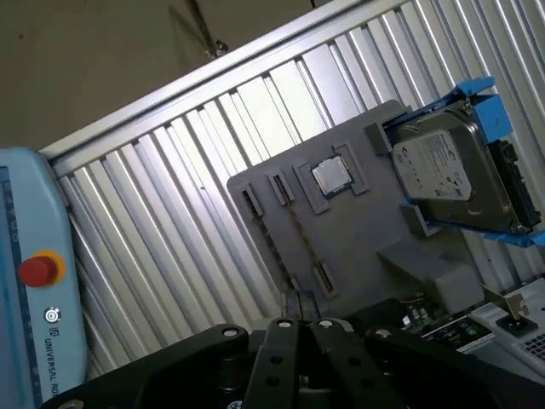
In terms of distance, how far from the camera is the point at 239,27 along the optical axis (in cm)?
100.6

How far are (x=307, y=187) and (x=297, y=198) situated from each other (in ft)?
0.057

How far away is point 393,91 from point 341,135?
78 millimetres

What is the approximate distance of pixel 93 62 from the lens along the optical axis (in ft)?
3.596

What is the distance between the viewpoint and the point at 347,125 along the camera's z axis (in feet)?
1.184

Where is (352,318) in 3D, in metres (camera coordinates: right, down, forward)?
(0.081, 0.113, 0.346)

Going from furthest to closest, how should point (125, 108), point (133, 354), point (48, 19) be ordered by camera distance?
point (48, 19) → point (133, 354) → point (125, 108)

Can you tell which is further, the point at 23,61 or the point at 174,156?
the point at 23,61

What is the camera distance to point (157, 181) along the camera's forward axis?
1.211ft

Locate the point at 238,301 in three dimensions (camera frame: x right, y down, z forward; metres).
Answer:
(-0.040, 0.105, 0.380)

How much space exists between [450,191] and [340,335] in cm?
21.5

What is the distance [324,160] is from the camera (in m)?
0.351

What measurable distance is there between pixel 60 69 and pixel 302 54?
108.1cm

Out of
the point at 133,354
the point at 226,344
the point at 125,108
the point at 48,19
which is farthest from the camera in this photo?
the point at 48,19

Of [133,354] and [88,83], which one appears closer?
[133,354]

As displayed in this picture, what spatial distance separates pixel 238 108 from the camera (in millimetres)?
366

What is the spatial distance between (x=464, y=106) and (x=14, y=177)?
403 millimetres

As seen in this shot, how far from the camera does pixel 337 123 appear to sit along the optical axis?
366 millimetres

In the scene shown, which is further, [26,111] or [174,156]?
[26,111]

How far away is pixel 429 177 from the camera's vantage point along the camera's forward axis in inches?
11.76

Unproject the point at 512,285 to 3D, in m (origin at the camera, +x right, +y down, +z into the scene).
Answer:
(0.277, 0.090, 0.386)

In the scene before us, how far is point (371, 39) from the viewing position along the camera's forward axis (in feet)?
1.200

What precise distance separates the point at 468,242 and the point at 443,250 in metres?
0.034
